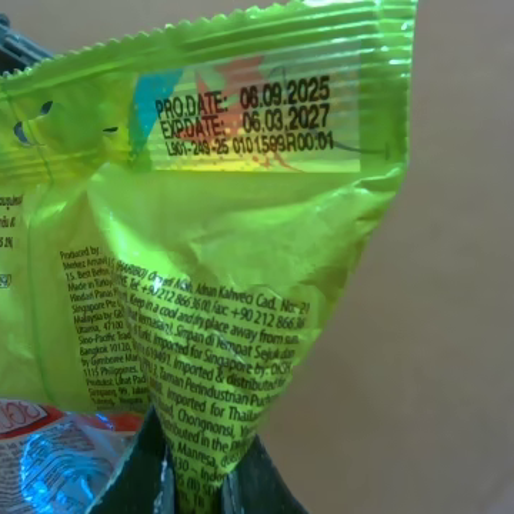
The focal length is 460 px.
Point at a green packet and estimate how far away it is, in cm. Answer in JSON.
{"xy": [139, 192], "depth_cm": 8.7}
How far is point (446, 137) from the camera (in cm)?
37.1
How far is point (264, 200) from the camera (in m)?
0.08
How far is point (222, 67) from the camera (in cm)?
7.5
